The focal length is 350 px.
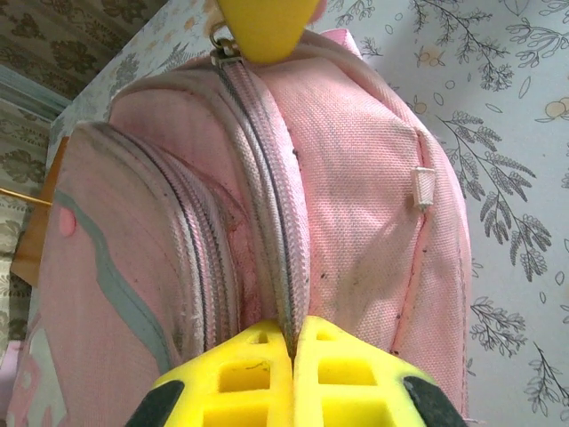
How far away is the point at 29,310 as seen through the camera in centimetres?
46.5

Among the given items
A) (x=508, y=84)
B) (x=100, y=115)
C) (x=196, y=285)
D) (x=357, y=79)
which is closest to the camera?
(x=196, y=285)

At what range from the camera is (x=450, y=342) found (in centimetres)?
10.6

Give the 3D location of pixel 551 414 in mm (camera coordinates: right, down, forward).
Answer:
(118, 90, 154)

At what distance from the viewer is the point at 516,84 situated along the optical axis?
20.1 cm

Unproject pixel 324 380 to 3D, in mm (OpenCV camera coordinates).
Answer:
(8, 35, 73)

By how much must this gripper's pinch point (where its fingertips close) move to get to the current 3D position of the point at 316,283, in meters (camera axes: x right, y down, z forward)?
(0.006, -0.015, 0.004)

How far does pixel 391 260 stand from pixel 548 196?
130mm

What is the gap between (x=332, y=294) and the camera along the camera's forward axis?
9.9 centimetres

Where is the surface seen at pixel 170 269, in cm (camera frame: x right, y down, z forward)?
(-3.5, 1.7, 10.4)

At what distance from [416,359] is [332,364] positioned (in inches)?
1.80

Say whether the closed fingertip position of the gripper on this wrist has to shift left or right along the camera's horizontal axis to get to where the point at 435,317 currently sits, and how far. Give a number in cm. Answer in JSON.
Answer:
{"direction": "right", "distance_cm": 4.4}

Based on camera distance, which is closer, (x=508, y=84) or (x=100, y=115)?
(x=508, y=84)

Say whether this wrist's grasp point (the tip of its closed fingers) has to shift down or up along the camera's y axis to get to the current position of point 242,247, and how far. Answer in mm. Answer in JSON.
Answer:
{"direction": "up", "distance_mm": 25}

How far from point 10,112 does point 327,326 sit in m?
0.754

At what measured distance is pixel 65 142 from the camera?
1.700ft

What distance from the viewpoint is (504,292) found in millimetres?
176

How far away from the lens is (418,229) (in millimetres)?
105

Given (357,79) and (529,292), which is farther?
(529,292)

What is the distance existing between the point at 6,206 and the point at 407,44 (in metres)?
0.606

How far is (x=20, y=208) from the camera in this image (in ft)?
1.793

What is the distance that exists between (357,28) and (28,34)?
0.569 m

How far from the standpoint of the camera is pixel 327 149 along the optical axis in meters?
0.102

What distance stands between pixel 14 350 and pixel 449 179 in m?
0.569

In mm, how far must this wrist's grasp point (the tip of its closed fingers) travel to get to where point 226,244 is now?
33

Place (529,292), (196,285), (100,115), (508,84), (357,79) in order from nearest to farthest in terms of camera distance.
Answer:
(196,285), (357,79), (529,292), (508,84), (100,115)

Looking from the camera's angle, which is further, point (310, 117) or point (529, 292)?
point (529, 292)
